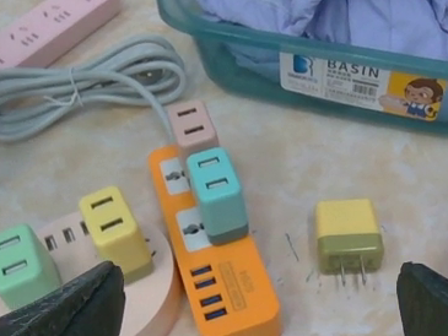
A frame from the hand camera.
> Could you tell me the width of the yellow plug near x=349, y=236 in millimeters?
42 millimetres
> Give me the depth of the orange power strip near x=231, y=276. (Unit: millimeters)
318 millimetres
